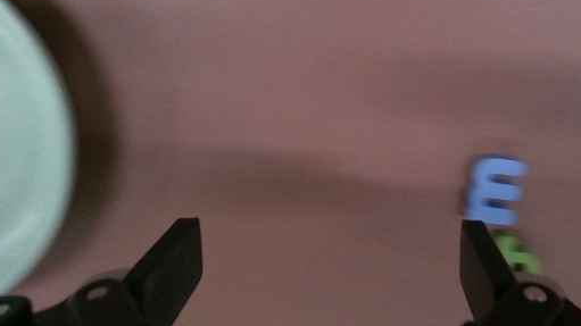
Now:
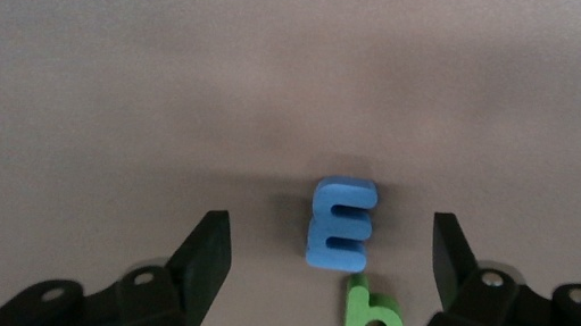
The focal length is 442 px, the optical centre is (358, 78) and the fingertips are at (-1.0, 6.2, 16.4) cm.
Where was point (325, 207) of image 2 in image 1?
[481, 175]
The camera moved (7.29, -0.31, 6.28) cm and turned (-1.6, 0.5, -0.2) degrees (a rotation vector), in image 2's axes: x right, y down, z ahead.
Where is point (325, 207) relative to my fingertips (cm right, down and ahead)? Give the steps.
Match in image 1: (481, 175)
Lens distortion: small
With the camera's turn undone = (481, 175) rotated by (1.6, -0.5, 0.2) degrees = (476, 162)
Shift in x = 476 - 325 = 151 px
Pixels from centre = 476 - 358 = 118 px
Depth = (focal length · move right - pixels from centre · move ahead) / shift = (442 · 7.29 - 118 · 6.28) / 151 = (3222.18 - 741.04) / 151 = 2481.14 / 151 = 16.4 cm
Right of the camera = (x - centre x) · depth / focal length = (325 - 358) · 16.4 / 442 = -1.2 cm
Down from the camera = (y - centre y) · depth / focal length = (207 - 78) · 16.4 / 442 = 4.8 cm
From the fingertips = (right, down, depth) - fingertips = (-1.2, 4.8, 16.4) - (-1.0, 6.2, 16.4) = (-0.2, -1.4, 0.0) cm
Between the fingers? maybe
